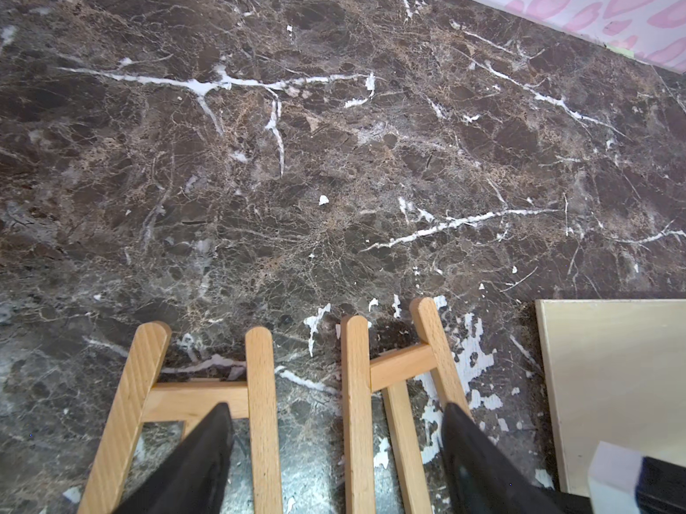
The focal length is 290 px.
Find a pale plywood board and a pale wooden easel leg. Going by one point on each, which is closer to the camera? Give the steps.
Pale plywood board: at (656, 368), depth ≈ 36.2 cm
Pale wooden easel leg: at (113, 460), depth ≈ 17.2 cm
Compare the depths: 17.2 < 36.2
Closer: pale wooden easel leg
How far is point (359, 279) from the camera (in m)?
0.275
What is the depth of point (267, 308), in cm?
24.4
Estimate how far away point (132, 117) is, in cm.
24.0
